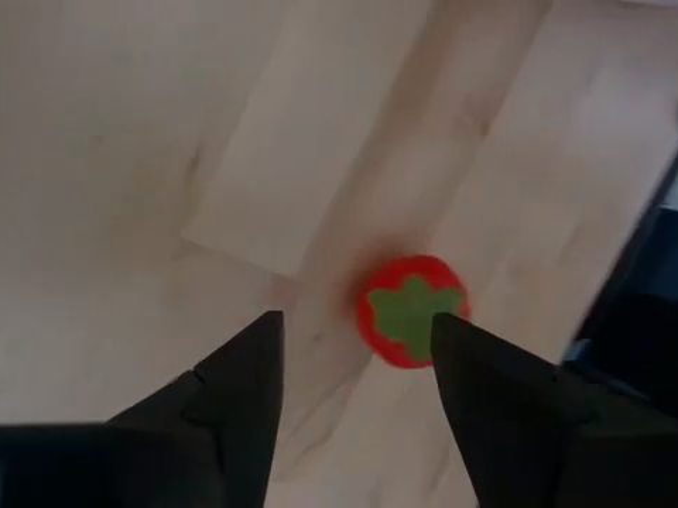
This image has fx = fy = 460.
Tell me if the spot located at (411, 309) is farther away than the spot at pixel (545, 95). No.
Check whether the distance from the camera to the spot at pixel (411, 311) is below 6 cm. No.
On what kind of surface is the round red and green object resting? It is resting on a light-coloured wooden surface.
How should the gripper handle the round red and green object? It should centre the object between its fingers and close gently.
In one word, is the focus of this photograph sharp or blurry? Blurry.
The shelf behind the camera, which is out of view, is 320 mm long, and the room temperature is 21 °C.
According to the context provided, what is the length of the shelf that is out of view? The shelf is 320 mm long.
